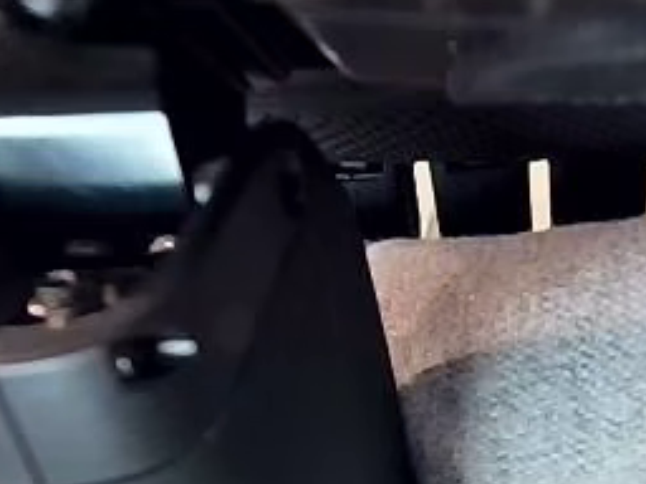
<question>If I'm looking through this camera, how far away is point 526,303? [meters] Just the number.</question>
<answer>0.079</answer>
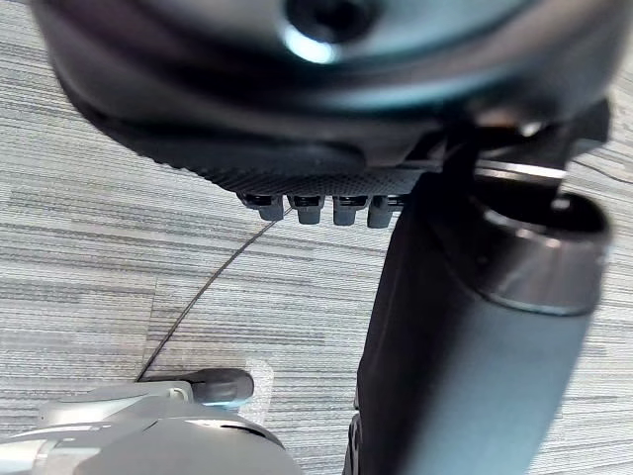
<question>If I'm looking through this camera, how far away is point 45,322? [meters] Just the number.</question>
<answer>0.488</answer>
